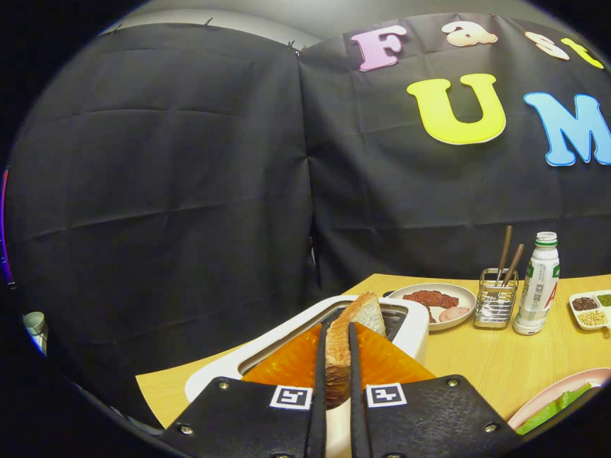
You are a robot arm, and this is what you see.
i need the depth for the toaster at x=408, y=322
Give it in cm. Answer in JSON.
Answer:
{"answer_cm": 15.5}
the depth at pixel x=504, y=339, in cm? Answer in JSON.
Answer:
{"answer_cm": 21.6}
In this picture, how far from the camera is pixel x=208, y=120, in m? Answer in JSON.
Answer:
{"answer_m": 0.562}
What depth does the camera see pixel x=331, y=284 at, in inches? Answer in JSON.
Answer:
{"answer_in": 33.6}
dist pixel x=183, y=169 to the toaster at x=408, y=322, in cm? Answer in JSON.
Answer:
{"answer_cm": 62.2}
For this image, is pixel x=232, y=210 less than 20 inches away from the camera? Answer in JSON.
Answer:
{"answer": false}
